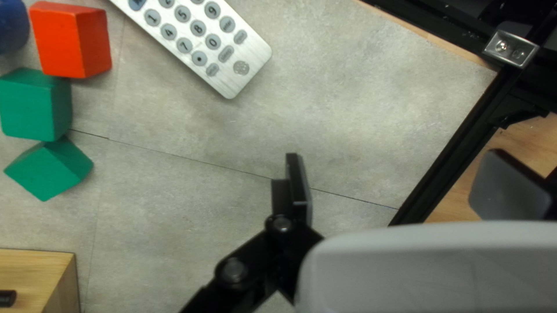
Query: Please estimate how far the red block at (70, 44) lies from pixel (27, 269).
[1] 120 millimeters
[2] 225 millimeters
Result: 2
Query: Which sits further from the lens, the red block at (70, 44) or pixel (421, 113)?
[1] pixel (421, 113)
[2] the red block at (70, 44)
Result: 1
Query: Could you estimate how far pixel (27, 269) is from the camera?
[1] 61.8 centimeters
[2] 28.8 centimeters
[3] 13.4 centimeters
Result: 2
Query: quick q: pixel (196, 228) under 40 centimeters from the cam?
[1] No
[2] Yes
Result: 2
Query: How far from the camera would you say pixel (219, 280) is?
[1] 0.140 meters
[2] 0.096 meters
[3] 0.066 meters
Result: 2
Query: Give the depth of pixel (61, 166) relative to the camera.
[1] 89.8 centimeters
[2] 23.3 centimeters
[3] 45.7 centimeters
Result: 2
